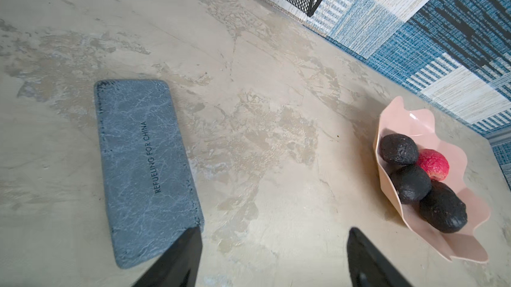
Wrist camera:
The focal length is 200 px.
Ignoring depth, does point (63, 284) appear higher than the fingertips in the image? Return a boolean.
False.
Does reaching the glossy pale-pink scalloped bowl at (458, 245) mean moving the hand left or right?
Right, no doubt.
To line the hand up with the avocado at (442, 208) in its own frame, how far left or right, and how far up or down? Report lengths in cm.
In the gripper's own frame, pointing the fingers straight at the avocado at (442, 208) calls for a shift of 25.8 cm to the right and 15.6 cm down.
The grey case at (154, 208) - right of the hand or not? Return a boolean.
False
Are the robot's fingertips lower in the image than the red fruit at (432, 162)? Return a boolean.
True.
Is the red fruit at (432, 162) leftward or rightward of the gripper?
Right, as far as I can tell.
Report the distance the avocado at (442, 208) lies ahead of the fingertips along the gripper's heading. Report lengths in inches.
Roughly 6.1 in ahead of the tips.
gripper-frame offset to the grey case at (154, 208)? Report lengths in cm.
The TCP reaches the grey case at (154, 208) after a tool-frame translation of 9.9 cm to the left, 5.0 cm down and 6.4 cm forward.
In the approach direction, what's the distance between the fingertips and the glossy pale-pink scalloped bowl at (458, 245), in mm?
131 mm.
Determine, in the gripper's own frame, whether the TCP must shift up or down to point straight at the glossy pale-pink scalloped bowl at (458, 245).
You'd move down.
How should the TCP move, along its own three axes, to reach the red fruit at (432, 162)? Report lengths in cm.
The gripper should go 28.0 cm to the right, 12.5 cm down and 22.2 cm forward.
